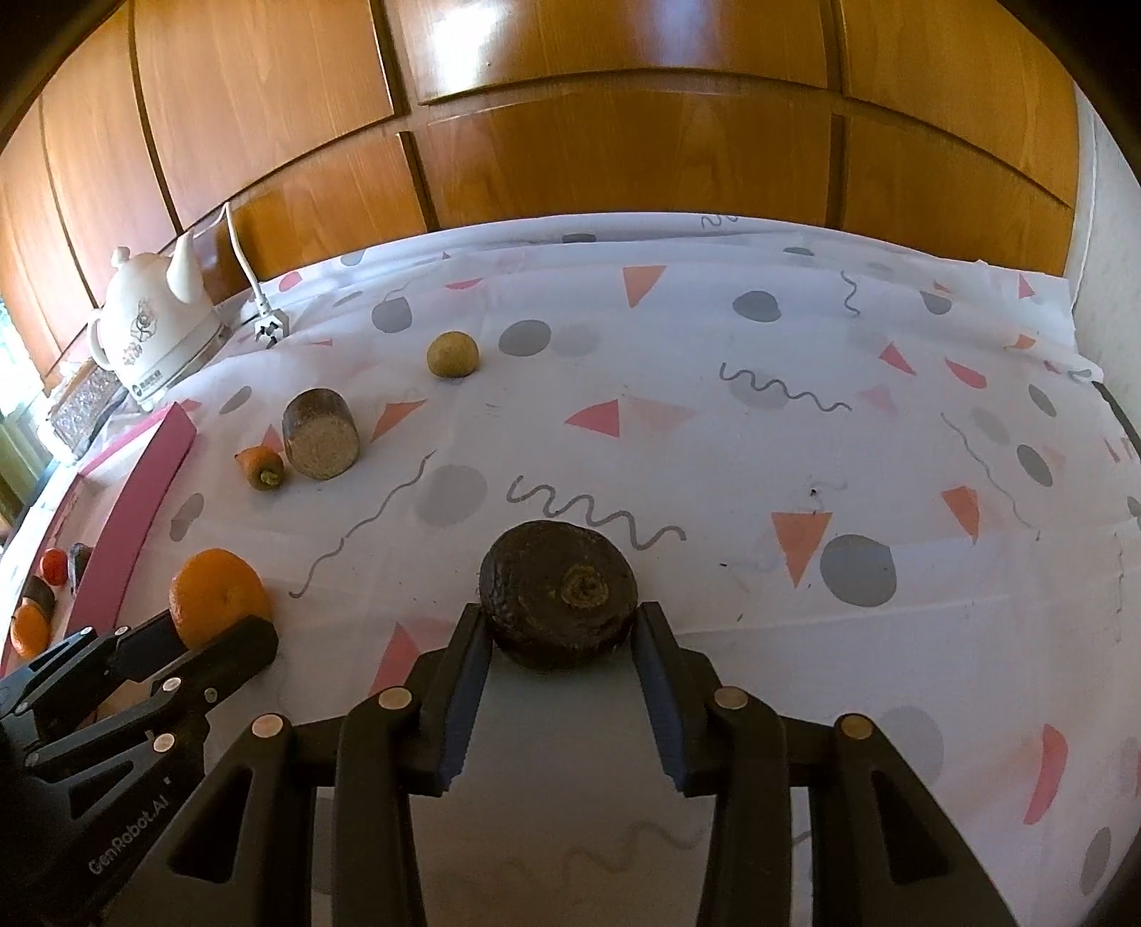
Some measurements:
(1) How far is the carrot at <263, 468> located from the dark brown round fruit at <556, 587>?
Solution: I'd say 15.3 cm.
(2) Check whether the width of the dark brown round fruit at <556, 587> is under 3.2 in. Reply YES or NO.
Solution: YES
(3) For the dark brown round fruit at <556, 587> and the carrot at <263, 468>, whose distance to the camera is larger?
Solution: The farther one is the carrot.
